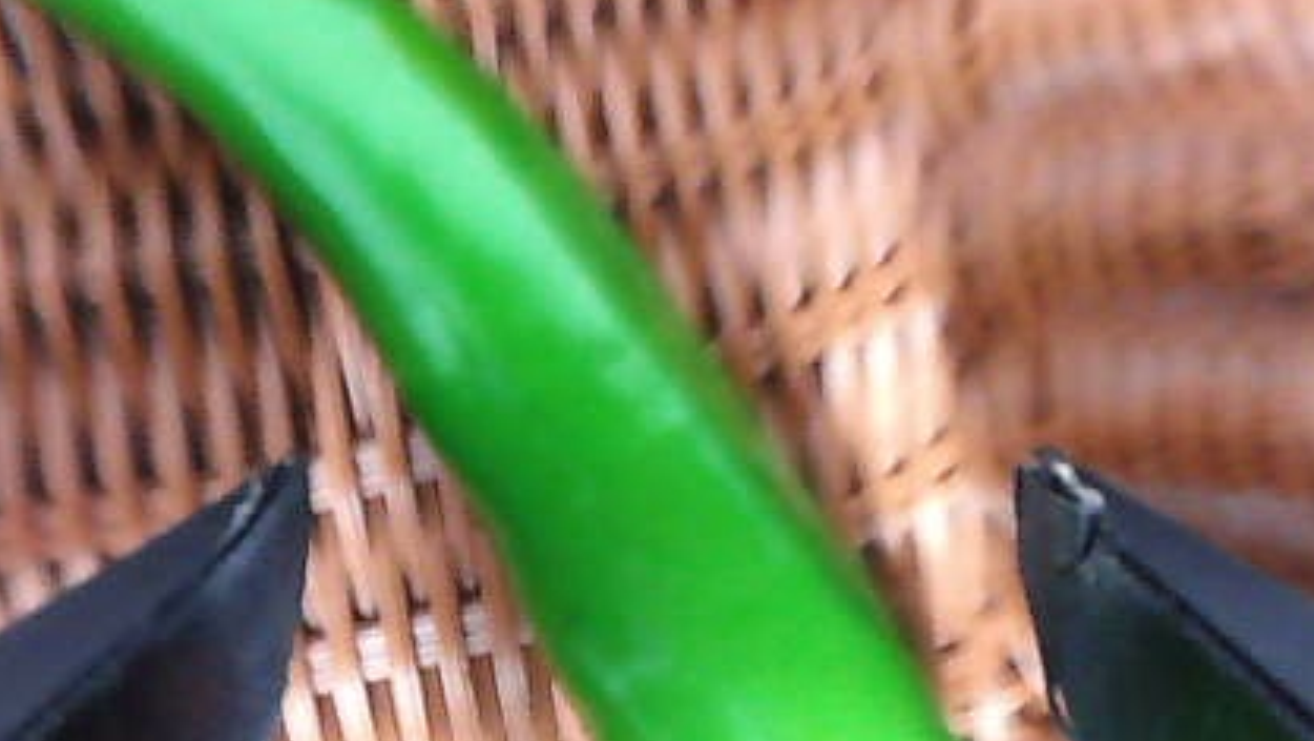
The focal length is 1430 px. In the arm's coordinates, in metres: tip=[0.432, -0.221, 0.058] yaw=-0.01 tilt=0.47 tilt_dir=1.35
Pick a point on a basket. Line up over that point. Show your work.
Basket: at (1151, 86)
Where the gripper would land: (681, 557)
Offset right in the image ≈ 0.043 m
Offset up in the image ≈ 0.041 m
Image right, in the arm's axes = (cos(yaw), sin(yaw)) = (cos(-0.01), sin(-0.01)) = (1.000, -0.010)
Image up, in the arm's axes = (-sin(yaw), cos(yaw)) = (0.010, 1.000)
Move = offset right × image right + offset up × image up = 0.043 × (1.000, -0.010) + 0.041 × (0.010, 1.000) = (0.043, 0.041) m
New position = tip + move = (0.432, -0.221) + (0.043, 0.041) = (0.475, -0.180) m
Length of the move = √(0.043² + 0.041²) = 0.059 m
Lined up before moving (within 0.02 m)? 0.059 ≥ 0.02, so no
